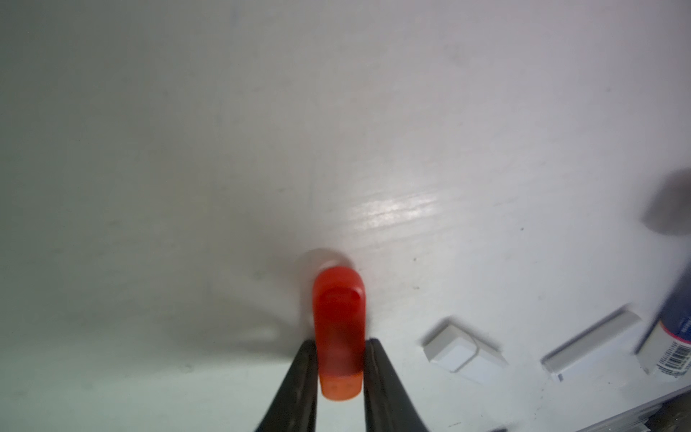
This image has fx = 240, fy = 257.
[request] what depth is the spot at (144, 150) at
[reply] approx. 0.050 m
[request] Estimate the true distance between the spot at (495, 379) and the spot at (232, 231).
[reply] approx. 0.164 m
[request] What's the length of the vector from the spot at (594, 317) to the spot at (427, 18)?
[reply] approx. 0.166 m
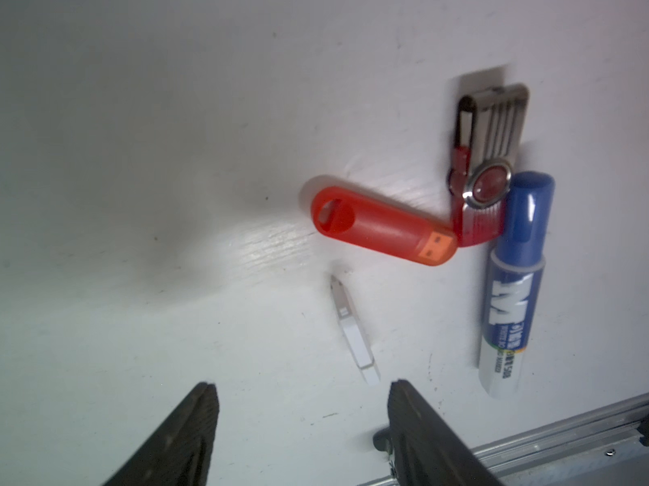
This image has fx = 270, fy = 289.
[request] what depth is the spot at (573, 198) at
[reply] approx. 0.122 m
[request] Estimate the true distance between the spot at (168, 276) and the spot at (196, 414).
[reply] approx. 0.051 m
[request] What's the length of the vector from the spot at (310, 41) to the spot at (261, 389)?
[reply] approx. 0.153 m
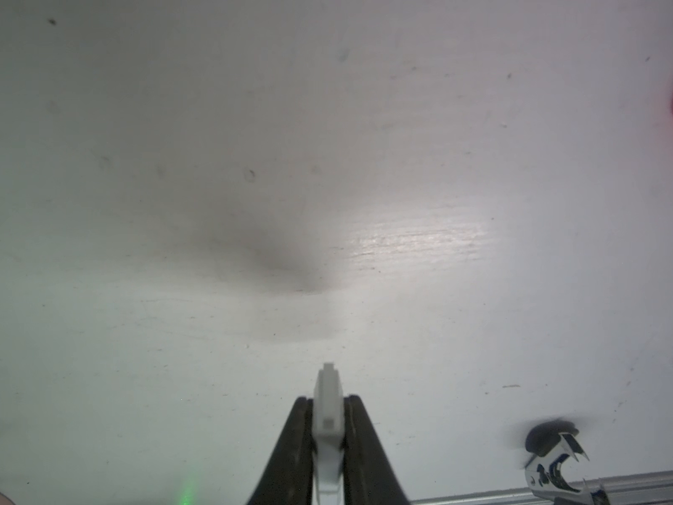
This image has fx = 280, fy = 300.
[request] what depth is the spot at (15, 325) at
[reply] approx. 0.122 m
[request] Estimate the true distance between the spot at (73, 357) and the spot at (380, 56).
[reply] approx. 0.178 m
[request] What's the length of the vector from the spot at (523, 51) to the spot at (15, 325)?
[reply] approx. 0.219 m
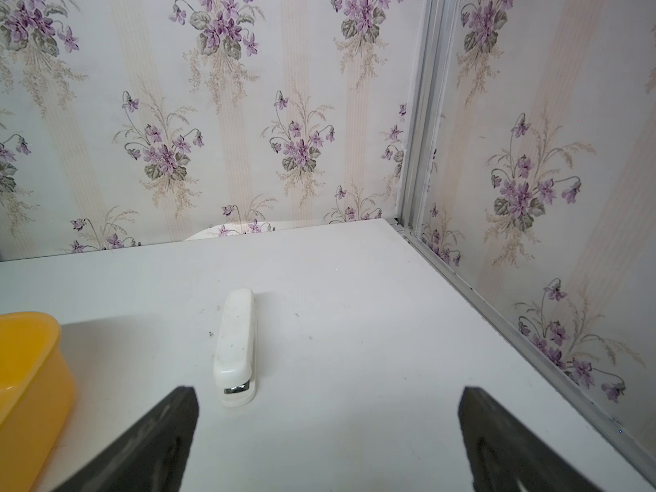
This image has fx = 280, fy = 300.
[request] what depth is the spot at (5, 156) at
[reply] approx. 0.384 m
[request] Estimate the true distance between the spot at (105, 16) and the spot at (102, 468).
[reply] approx. 0.494 m
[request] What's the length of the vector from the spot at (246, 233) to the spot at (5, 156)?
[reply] approx. 0.356 m
